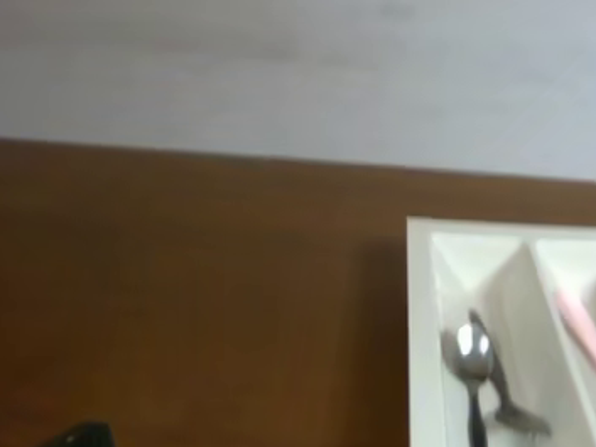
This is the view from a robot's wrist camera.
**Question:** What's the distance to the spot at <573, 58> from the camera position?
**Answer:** 21.5 in

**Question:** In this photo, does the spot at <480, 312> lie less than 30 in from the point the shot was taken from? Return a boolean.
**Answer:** true

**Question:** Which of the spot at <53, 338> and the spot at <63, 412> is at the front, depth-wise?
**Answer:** the spot at <63, 412>

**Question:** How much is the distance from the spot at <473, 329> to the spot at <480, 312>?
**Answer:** 2.2 in

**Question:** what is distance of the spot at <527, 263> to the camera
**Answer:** 15.1 in

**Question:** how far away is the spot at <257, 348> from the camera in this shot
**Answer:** 15.2 in

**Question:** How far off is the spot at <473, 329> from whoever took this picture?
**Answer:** 13.9 in

